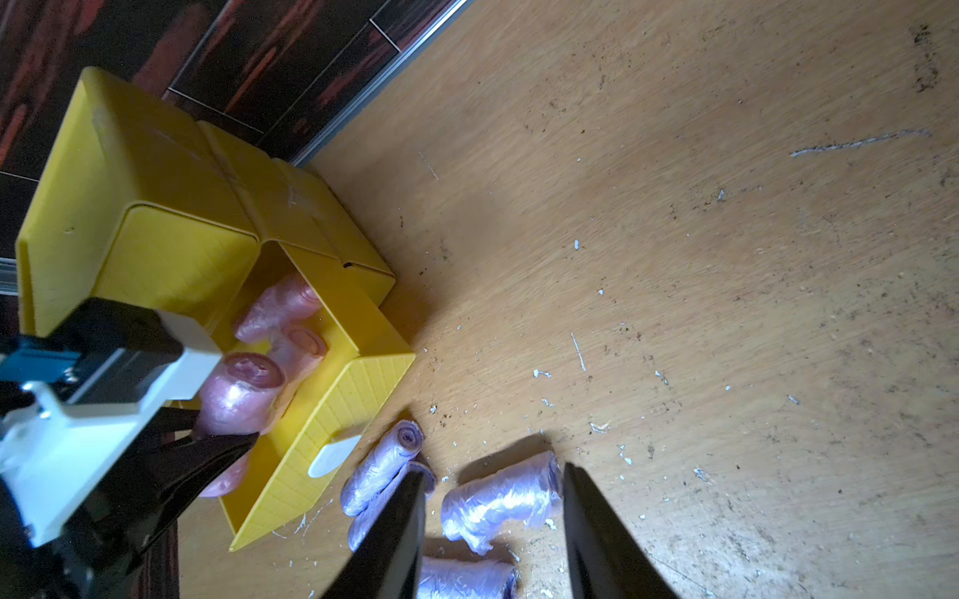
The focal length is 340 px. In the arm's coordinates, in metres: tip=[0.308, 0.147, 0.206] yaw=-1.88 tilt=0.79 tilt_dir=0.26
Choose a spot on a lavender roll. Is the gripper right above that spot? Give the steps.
Lavender roll: pixel (401, 444)
Spot straight below the gripper: (606, 408)
Gap right in the image ≈ -0.184 m
Gap up in the image ≈ -0.040 m
Image right, in the arm's axes = (cos(yaw), sin(yaw)) = (cos(-1.88), sin(-1.88)) = (-0.304, -0.953)
Image up, in the arm's axes = (-sin(yaw), cos(yaw)) = (0.953, -0.304)
Move = gap right × image right + gap up × image up = -0.184 × (-0.304, -0.953) + (-0.040) × (0.953, -0.304) = (0.018, 0.188) m
Target = tip + move = (0.308, 0.147) + (0.018, 0.188) = (0.326, 0.335) m
Length of the move = √(0.018² + 0.188²) = 0.189 m
Lined up (within 0.02 m)? 0.189 ≥ 0.02, so no
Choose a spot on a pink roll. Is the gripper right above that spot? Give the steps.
Pink roll: pixel (287, 302)
Spot straight below the gripper: (606, 408)
Gap right in the image ≈ -0.247 m
Gap up in the image ≈ 0.080 m
Image right, in the arm's axes = (cos(yaw), sin(yaw)) = (cos(-1.88), sin(-1.88)) = (-0.304, -0.953)
Image up, in the arm's axes = (-sin(yaw), cos(yaw)) = (0.953, -0.304)
Move = gap right × image right + gap up × image up = -0.247 × (-0.304, -0.953) + 0.080 × (0.953, -0.304) = (0.151, 0.211) m
Target = tip + move = (0.308, 0.147) + (0.151, 0.211) = (0.459, 0.358) m
Length of the move = √(0.151² + 0.211²) = 0.259 m
Lined up (within 0.02 m)? 0.259 ≥ 0.02, so no
